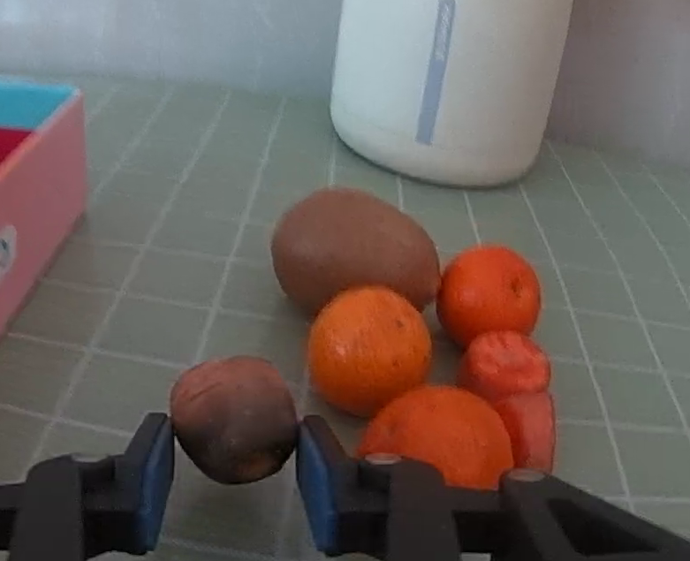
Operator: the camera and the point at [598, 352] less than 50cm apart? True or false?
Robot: true
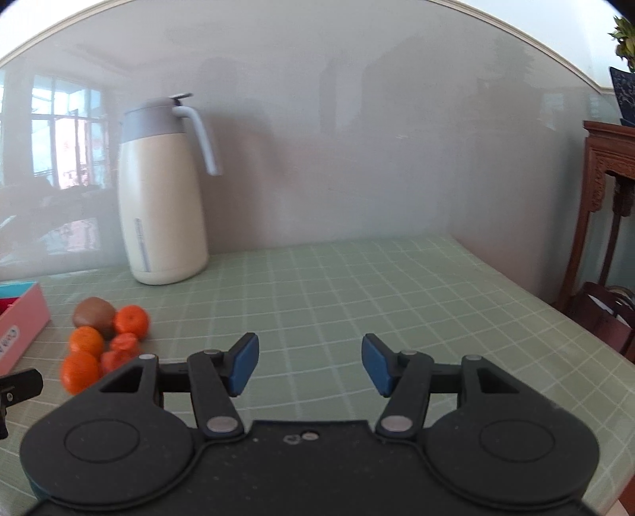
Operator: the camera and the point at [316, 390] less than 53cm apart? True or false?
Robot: true
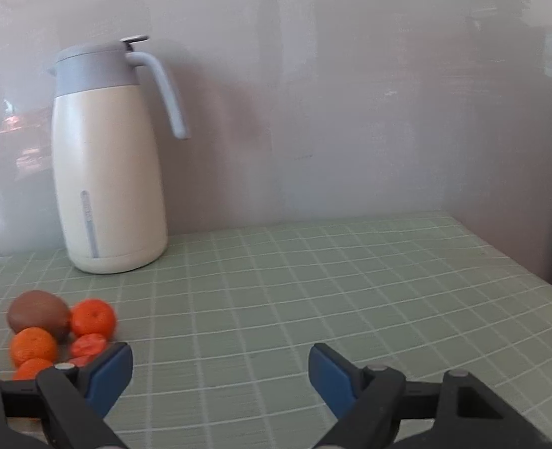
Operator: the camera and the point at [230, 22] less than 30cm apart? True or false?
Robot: false
